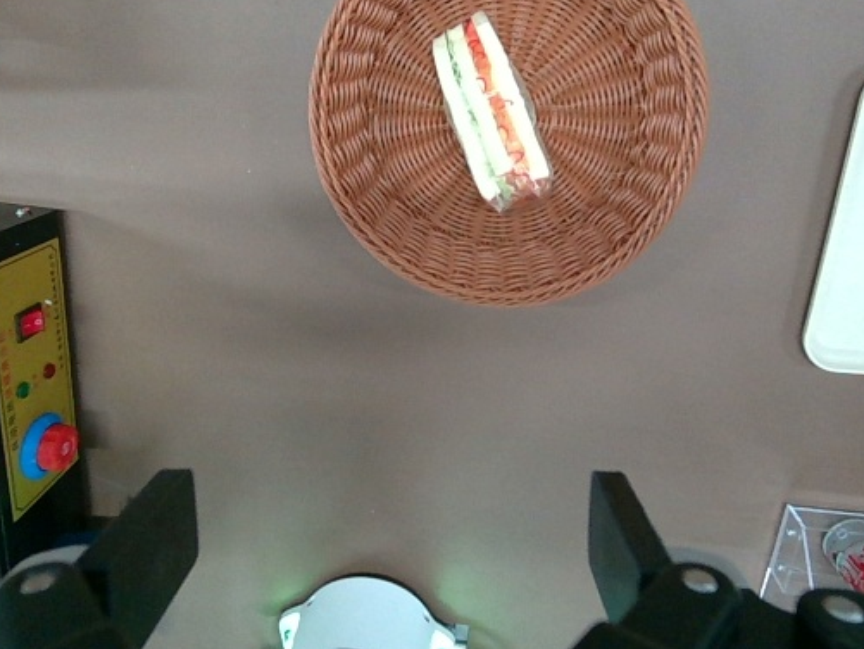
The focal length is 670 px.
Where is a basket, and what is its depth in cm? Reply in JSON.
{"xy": [392, 180], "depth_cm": 55.8}
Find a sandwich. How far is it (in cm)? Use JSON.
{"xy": [494, 116], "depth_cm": 45.3}
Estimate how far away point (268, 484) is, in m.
0.675
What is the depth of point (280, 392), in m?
0.642
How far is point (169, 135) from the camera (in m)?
0.571
